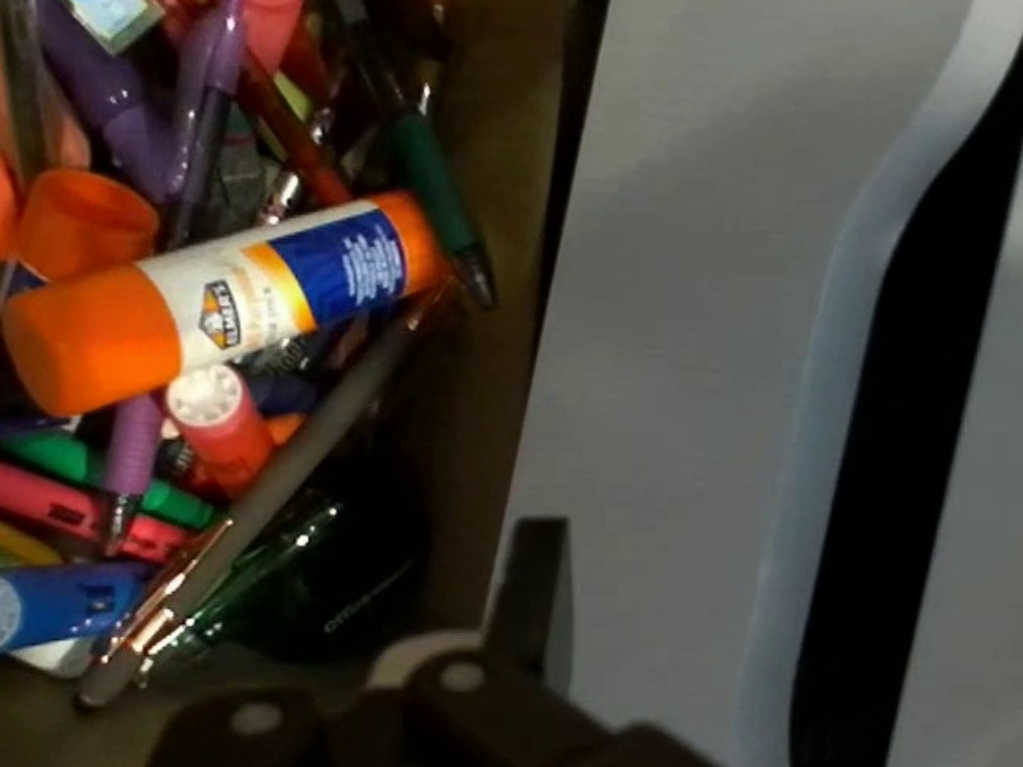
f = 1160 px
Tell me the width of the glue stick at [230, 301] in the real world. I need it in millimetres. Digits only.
27
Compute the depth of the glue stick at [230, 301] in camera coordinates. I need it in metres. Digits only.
0.258
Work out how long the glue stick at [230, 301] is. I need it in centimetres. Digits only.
10.1
